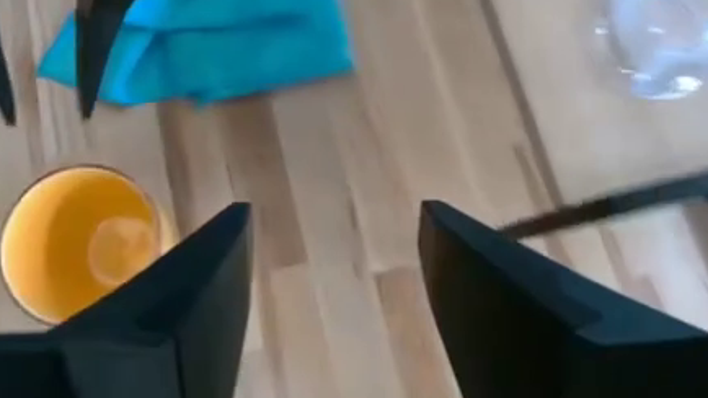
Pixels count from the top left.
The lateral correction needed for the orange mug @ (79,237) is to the left.
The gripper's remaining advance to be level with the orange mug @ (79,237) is 219 mm.
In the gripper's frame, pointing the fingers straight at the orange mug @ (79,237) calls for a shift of 159 mm to the left and 140 mm down.
